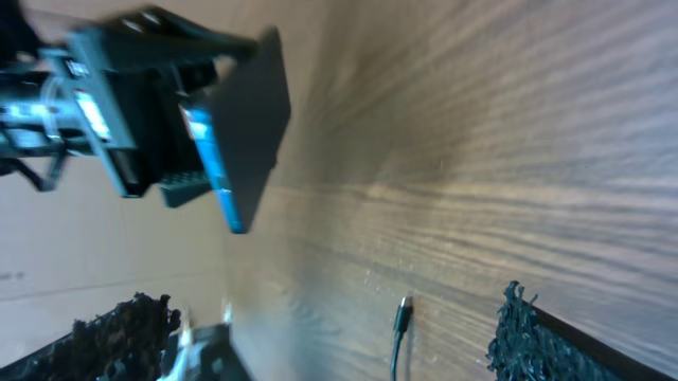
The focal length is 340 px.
[request] Tell me the distance from the camera to the point at (321, 293). I need it in mm.
[reply] Approx. 428 millimetres
[request] depth from camera for the point at (390, 100)
I need it in mm.
[reply] Approx. 293 millimetres
[request] distance from camera to the point at (50, 55)? I need it in mm.
[reply] Approx. 179 millimetres
[request] Work out how far the point at (33, 127) is from the point at (321, 293). I need it in mm.
[reply] Approx. 324 millimetres
[request] What is the distance between the camera and the point at (84, 62)? I need it in mm.
[reply] Approx. 176 millimetres
